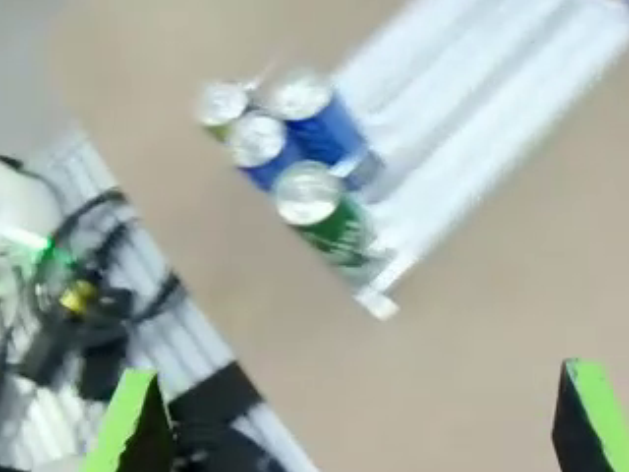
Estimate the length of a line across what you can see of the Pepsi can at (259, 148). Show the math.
Real span ≈ 4.8 cm
Opposite edges: (240, 168), (283, 125)
Span in the image = √((283 − 240)² + (168 − 125)²) = 61 px
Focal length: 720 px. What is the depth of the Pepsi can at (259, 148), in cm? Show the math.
Depth = focal length × real span / span in the image = 720 × 4.8 / 61 = 56.7 cm
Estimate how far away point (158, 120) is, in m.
0.816
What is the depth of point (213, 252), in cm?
70.0
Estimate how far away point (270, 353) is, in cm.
62.6
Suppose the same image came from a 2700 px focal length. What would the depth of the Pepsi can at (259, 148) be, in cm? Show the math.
Depth = focal length × real span / span in the image = 2700 × 4.8 / 61 = 212.5 cm
